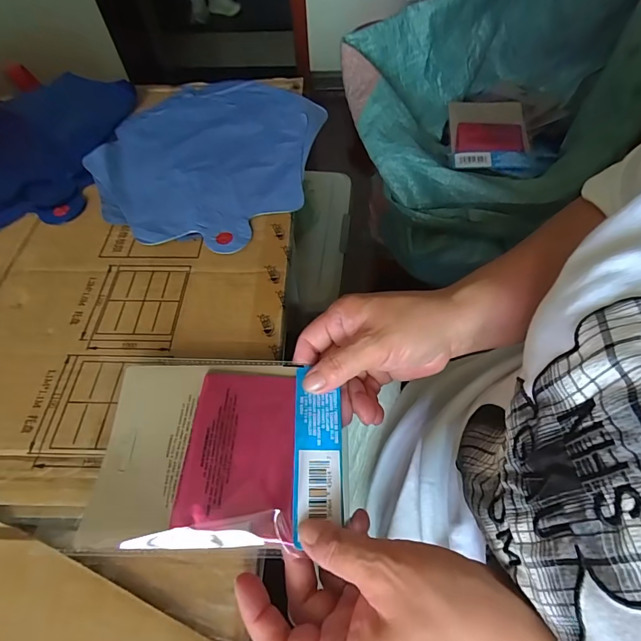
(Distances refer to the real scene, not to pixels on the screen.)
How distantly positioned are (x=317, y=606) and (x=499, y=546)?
10.0 centimetres

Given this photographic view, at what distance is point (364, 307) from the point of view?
26.7 centimetres

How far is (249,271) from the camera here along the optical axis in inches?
13.54

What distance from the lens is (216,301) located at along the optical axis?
33.0 centimetres

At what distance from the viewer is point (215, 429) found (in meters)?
0.249

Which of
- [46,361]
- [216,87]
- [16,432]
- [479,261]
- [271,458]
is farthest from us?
[479,261]

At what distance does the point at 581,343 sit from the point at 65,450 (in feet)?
1.003

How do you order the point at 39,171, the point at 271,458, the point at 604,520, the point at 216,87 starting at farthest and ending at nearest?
1. the point at 216,87
2. the point at 39,171
3. the point at 271,458
4. the point at 604,520

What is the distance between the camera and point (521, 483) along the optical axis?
183 mm

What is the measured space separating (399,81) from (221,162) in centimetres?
41.5

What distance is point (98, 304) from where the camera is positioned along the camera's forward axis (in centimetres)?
33.0

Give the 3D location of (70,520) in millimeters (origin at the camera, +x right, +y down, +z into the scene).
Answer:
(-155, 124, 244)

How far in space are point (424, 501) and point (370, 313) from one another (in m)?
0.159

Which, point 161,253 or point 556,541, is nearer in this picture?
point 556,541

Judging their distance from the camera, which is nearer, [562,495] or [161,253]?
[562,495]

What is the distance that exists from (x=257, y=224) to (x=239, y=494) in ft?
0.796

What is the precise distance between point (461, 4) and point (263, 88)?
388 millimetres

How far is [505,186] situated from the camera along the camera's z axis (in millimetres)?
519

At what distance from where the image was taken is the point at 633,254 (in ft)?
0.536

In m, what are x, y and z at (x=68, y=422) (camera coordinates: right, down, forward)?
(-0.175, 0.070, 0.274)

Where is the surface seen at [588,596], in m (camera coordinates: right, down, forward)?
(0.097, 0.100, 0.143)

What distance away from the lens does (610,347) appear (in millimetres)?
149

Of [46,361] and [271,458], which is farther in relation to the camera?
[46,361]
